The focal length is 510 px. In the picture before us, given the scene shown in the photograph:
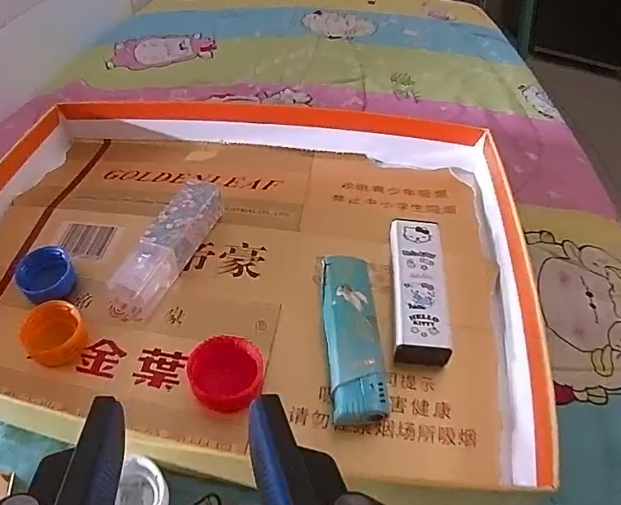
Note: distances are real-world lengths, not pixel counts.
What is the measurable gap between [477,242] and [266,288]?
120 mm

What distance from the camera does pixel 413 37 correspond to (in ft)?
1.742

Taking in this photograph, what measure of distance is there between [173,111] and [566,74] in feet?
6.870

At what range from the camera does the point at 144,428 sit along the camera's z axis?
0.610ft

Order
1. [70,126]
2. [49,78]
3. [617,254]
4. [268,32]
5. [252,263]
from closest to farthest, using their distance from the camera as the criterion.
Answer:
[252,263], [617,254], [70,126], [49,78], [268,32]

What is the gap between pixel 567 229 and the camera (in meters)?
0.294

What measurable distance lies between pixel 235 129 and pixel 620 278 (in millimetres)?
263

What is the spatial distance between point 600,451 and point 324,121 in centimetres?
24.6

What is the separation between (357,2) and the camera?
0.633m

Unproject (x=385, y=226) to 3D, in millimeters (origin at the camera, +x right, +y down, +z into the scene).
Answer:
(42, -15, 279)

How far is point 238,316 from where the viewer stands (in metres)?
0.229

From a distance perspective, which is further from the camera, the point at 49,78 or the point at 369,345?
the point at 49,78

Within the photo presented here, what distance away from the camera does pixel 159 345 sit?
216 mm

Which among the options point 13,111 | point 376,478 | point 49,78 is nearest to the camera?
point 376,478

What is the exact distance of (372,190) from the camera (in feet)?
1.006

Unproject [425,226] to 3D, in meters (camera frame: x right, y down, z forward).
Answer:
(0.060, -0.014, 0.259)

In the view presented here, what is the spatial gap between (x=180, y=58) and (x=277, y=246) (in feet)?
1.003

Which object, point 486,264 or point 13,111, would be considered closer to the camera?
point 486,264

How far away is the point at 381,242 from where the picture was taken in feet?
0.881

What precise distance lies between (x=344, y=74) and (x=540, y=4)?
76.26 inches

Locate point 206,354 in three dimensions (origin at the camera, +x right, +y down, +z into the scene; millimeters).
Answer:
(-42, 42, 202)

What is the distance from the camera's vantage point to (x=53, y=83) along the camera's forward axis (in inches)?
17.50

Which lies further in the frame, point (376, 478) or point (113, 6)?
point (113, 6)
